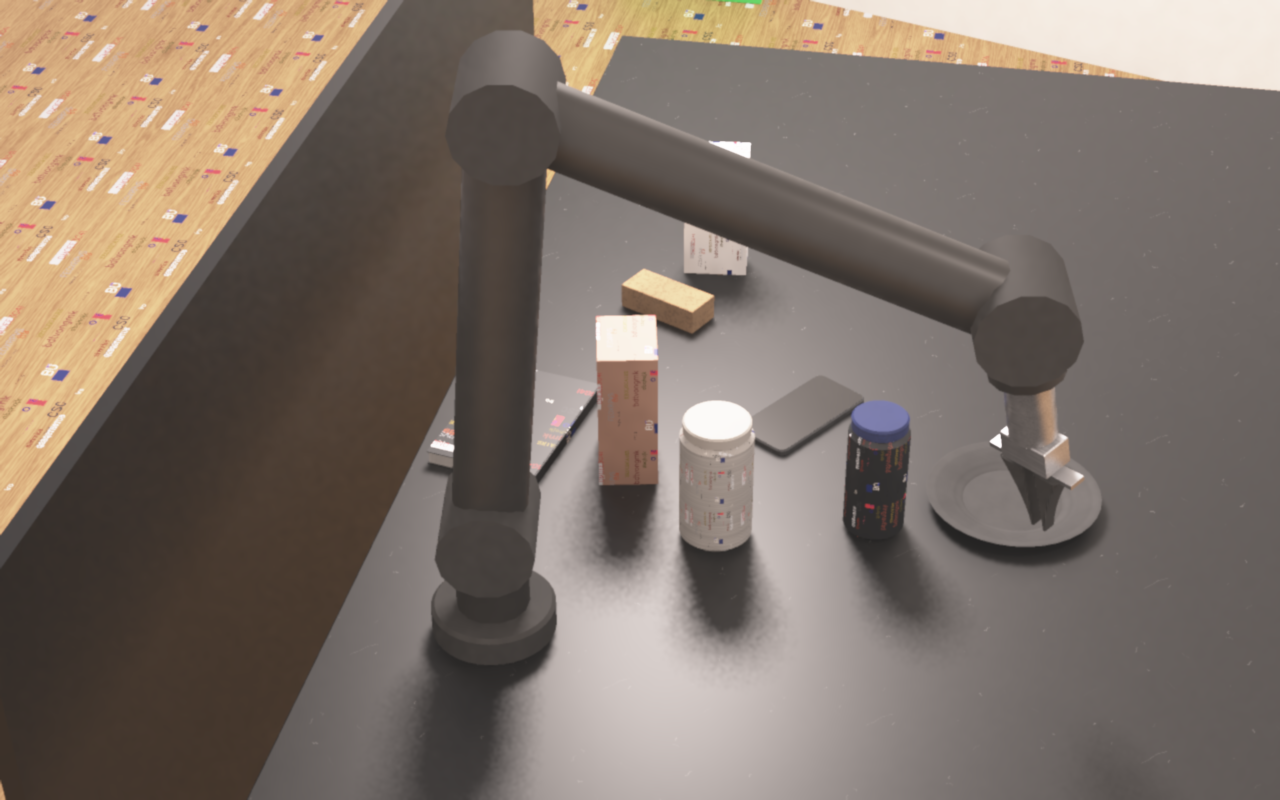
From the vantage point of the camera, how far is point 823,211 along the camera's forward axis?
1831 mm

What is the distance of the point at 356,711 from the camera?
2054mm

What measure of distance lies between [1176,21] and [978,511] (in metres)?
2.653

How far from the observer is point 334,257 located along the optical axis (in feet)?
8.166

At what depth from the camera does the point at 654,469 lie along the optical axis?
2.338 m

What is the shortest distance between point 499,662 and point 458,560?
0.128m

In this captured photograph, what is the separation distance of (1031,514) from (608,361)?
48.4 centimetres

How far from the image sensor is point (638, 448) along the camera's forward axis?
2.320 metres

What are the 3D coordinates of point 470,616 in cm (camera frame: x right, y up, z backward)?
(-17.0, -21.7, -210.9)

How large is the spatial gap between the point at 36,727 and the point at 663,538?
28.20 inches

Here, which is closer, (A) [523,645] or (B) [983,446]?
(A) [523,645]

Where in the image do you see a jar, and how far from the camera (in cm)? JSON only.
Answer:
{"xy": [876, 470], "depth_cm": 220.5}

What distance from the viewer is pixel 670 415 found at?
2458mm

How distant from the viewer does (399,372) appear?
2809 mm

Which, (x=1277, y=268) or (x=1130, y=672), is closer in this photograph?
(x=1130, y=672)

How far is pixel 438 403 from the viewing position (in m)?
3.021

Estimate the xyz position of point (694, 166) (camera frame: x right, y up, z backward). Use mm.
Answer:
(47, 201, -1810)

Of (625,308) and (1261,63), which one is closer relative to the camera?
(625,308)
